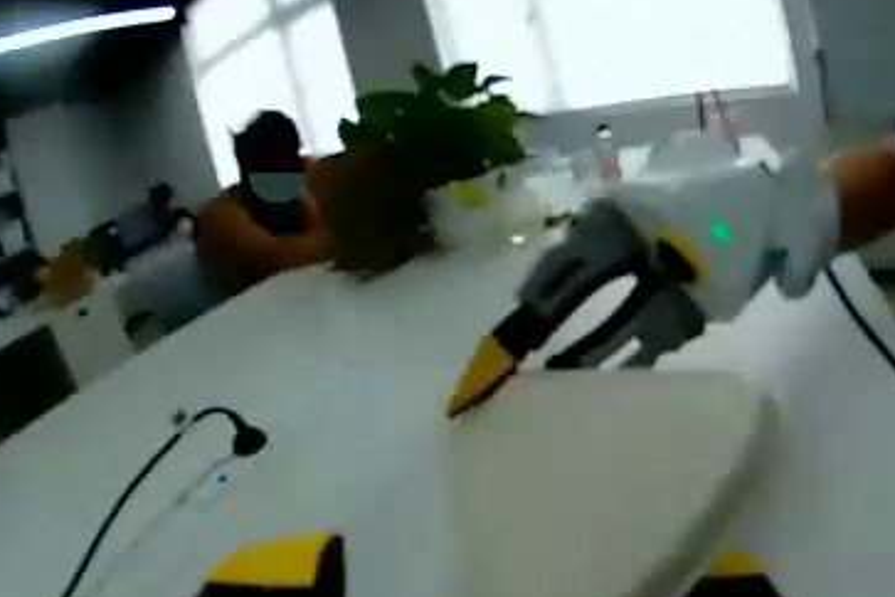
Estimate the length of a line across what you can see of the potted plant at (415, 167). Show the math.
Physical size ~ 29.2 cm
Edges: (350, 162), (503, 174)
Size in pixels = sqrt((503 - 350)**2 + (174 - 162)**2) = 153 px
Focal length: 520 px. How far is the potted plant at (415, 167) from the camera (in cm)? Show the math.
Depth = focal length * physical size / size in pixels = 520 * 29.2 / 153 = 99.2 cm
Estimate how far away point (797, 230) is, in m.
0.18
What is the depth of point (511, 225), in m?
0.93
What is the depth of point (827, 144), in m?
1.85
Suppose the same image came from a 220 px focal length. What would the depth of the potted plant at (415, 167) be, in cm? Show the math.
Depth = focal length * physical size / size in pixels = 220 * 29.2 / 153 = 42.0 cm
